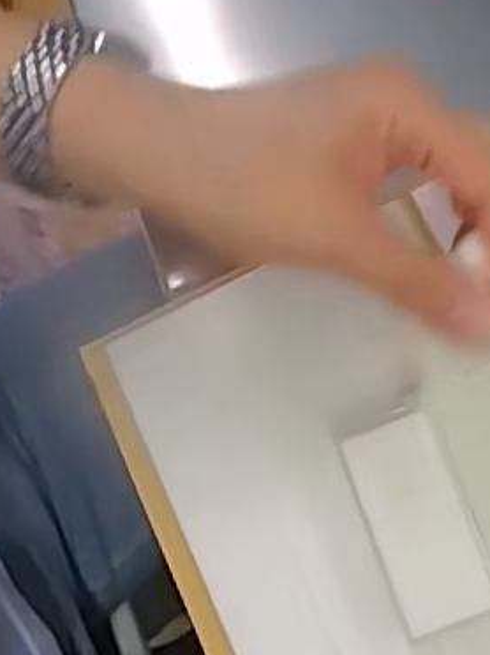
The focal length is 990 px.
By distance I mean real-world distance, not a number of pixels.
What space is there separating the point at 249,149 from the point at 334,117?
26 mm

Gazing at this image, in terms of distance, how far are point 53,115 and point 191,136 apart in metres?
0.046

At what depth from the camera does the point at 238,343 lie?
396 mm

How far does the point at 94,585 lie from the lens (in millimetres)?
599

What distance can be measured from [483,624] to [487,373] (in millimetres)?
92

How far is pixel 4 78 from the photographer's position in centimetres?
31.3

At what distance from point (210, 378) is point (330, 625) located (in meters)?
0.102

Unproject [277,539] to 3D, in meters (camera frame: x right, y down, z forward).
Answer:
(0.013, 0.080, 0.400)

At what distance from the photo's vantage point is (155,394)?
0.402m

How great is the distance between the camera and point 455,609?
0.346 m

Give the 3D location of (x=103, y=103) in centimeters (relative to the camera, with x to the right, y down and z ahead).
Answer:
(-4.4, -6.9, 30.4)

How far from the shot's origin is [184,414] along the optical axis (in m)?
0.402

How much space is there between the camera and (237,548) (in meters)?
0.402

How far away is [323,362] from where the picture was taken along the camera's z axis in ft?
1.290

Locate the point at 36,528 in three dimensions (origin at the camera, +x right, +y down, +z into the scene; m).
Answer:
(-0.109, 0.104, 0.561)

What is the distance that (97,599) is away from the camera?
0.605 meters
